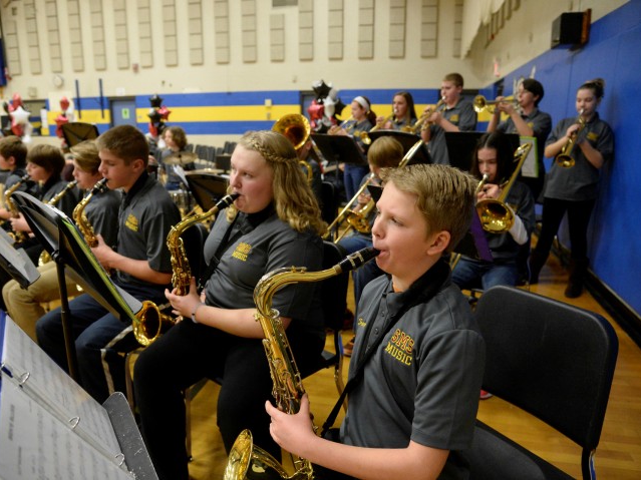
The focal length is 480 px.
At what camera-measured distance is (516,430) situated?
2815 millimetres

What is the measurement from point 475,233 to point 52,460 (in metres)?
1.89

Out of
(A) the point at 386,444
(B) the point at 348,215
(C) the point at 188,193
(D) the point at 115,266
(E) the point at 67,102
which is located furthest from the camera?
(E) the point at 67,102

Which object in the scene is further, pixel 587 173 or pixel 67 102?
pixel 67 102

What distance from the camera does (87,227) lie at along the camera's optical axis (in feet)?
9.88

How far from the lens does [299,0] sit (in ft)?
39.1

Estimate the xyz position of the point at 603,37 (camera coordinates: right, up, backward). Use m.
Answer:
(2.72, 1.95, -4.68)

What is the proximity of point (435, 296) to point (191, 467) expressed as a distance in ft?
6.01

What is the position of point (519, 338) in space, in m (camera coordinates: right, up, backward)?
(0.72, -0.36, -1.75)

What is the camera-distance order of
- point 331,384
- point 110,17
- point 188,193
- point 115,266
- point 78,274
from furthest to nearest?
point 110,17, point 188,193, point 331,384, point 115,266, point 78,274

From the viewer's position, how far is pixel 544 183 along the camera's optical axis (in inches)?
211

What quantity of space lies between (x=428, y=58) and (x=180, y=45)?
260 inches

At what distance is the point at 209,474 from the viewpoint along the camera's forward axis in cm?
244

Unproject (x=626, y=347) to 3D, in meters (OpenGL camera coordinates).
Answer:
(2.36, -0.83, -3.76)

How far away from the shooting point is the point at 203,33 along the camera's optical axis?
500 inches

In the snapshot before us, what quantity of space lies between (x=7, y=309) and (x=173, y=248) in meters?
1.81

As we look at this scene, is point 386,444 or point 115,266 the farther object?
point 115,266

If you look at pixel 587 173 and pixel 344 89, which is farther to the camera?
pixel 344 89

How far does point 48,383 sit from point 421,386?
3.14 ft

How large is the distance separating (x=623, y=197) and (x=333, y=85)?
349 inches

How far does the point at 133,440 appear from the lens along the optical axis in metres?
1.33

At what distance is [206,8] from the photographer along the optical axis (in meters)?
12.6

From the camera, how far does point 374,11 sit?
11688mm
